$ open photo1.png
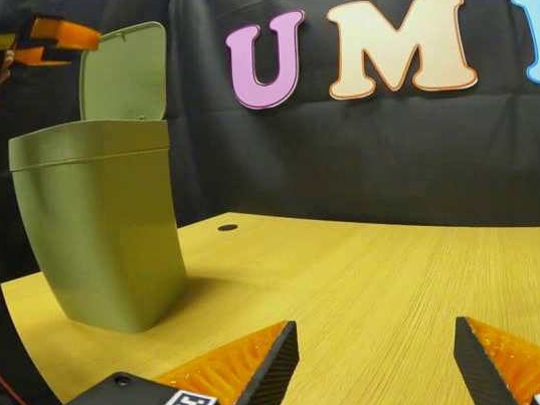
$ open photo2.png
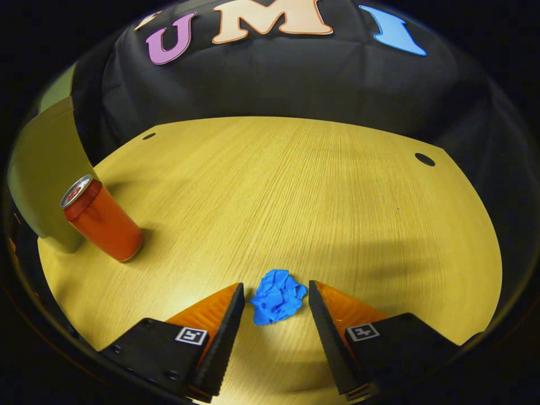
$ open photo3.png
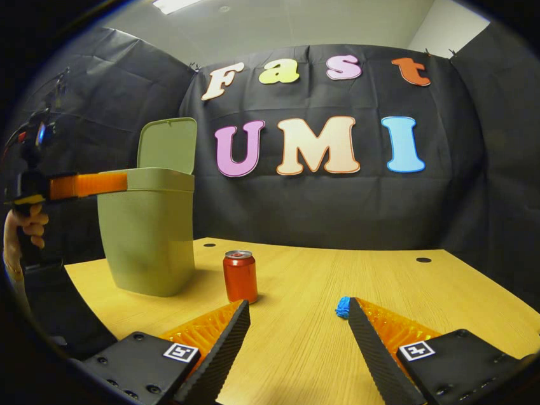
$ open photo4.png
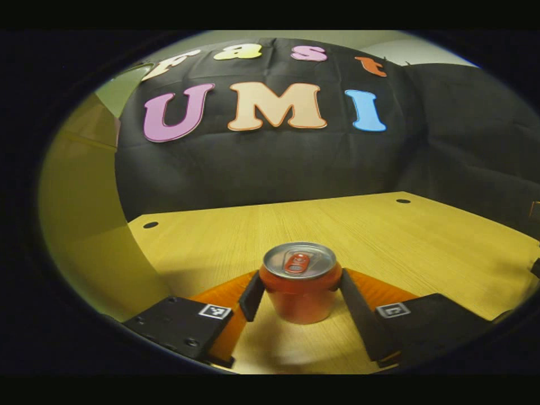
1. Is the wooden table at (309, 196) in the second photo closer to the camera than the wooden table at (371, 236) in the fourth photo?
Yes.
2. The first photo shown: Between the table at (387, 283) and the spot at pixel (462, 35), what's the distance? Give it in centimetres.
Approx. 60.4 cm.
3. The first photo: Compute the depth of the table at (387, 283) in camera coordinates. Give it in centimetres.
Approx. 43.0 cm.
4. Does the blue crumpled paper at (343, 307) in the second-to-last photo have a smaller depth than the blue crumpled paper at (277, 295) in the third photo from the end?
No.
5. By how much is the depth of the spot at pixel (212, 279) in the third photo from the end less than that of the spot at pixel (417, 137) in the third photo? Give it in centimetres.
50.3 cm.
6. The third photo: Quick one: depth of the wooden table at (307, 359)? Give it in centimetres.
Approx. 18.0 cm.
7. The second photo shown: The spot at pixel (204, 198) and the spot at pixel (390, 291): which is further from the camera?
The spot at pixel (204, 198).
